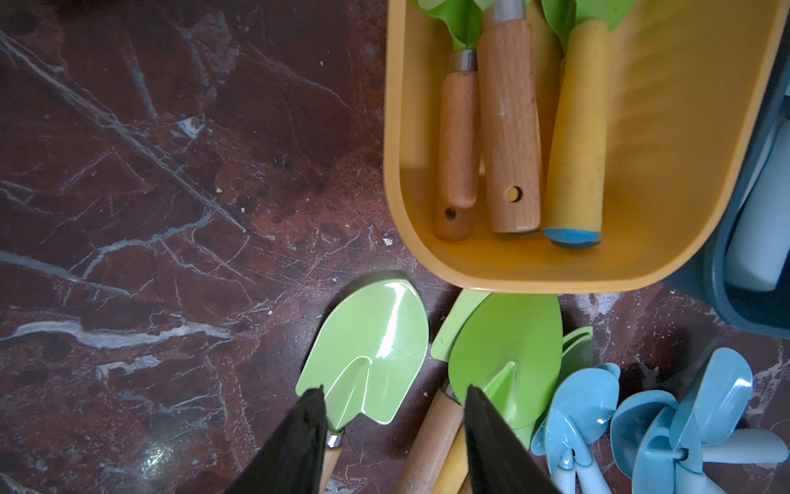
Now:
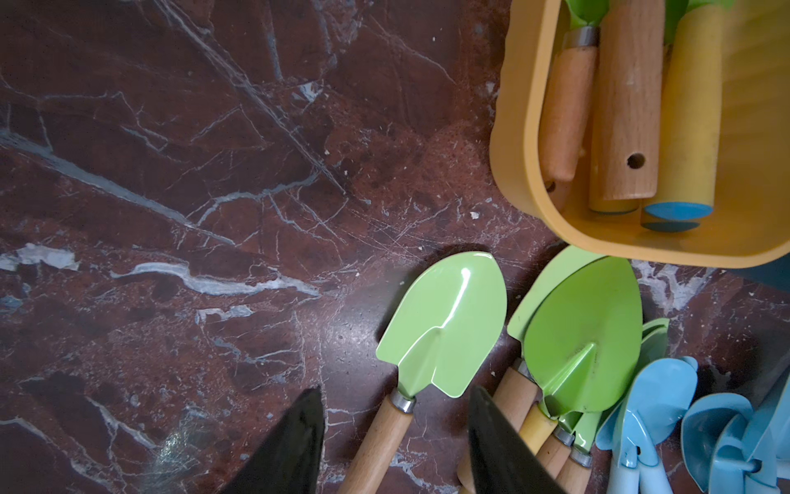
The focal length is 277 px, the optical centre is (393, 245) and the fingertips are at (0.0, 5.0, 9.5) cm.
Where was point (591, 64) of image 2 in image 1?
[473, 90]
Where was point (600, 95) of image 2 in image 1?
[481, 124]
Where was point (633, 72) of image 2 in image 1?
[503, 102]
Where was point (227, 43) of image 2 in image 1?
[86, 81]
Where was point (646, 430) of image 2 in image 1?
[578, 432]
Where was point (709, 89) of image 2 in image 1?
[593, 110]
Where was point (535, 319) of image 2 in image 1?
[458, 341]
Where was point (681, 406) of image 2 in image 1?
[610, 407]
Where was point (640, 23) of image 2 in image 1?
[506, 51]
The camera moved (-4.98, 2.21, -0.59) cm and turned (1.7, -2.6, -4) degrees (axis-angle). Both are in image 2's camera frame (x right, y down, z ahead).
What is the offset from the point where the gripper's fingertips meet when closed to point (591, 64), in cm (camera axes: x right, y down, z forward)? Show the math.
Match in image 1: (473, 90)
Lens distortion: small
Corrected for the turn = (473, 90) rotated by (-1.7, 2.6, 4) degrees = (496, 105)
Parallax in x = 496 − 591 = -95 px
Pixels from centre = 496 − 393 = 103 px
Depth = (focal length × move right − pixels from centre × move ahead) ÷ parallax = (277 × (-4.98) − 103 × (-0.59)) ÷ (-95) = (-1379.46 − (-60.77)) ÷ (-95) = -1318.69 ÷ (-95) = 13.9 cm
Right of the camera ≈ 10.0 cm
Down from the camera ≈ -8.5 cm
From the fingertips = (right, down, depth) − fingertips = (10.0, -8.5, 13.9) − (0.0, 5.0, 9.5) = (10.0, -13.5, 4.4) cm
Would the fingertips close on that exact spot? no
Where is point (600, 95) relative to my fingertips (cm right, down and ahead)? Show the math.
Match in image 1: (481, 124)
Lens distortion: small
Corrected for the turn = (481, 124) rotated by (-1.7, 2.6, 4) degrees = (502, 139)
Parallax in x = 502 − 600 = -98 px
Pixels from centre = 502 − 393 = 109 px
Depth = (focal length × move right − pixels from centre × move ahead) ÷ parallax = (277 × (-4.98) − 109 × (-0.59)) ÷ (-98) = (-1379.46 − (-64.31)) ÷ (-98) = -1315.15 ÷ (-98) = 13.4 cm
Right of the camera ≈ 10.0 cm
Down from the camera ≈ -6.7 cm
From the fingertips = (right, down, depth) − fingertips = (10.0, -6.7, 13.4) − (0.0, 5.0, 9.5) = (10.0, -11.7, 3.9) cm
Would the fingertips close on that exact spot? no
